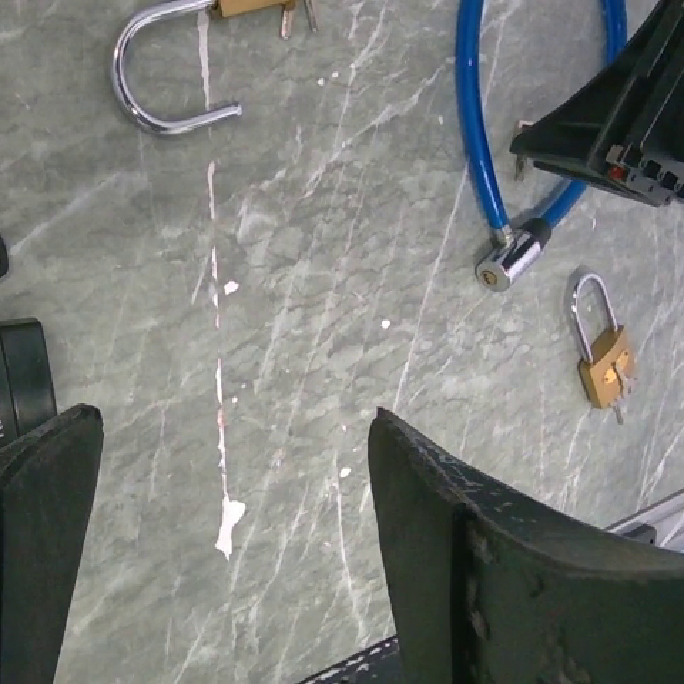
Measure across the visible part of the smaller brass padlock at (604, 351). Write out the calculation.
Physical span: about 11.5 cm
Edges: (594, 274), (612, 409)
Apparent span = sqrt((612 - 594)^2 + (409 - 274)^2) = 136 px
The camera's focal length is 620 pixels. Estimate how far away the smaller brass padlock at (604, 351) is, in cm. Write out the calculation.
Distance from the camera = focal length * physical span / apparent span = 620 * 11.5 / 136 = 52.4 cm
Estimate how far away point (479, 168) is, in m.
0.39
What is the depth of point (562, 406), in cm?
49.9
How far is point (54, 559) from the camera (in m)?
0.12
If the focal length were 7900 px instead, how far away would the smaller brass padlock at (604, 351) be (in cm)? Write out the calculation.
Distance from the camera = focal length * physical span / apparent span = 7900 * 11.5 / 136 = 668.0 cm
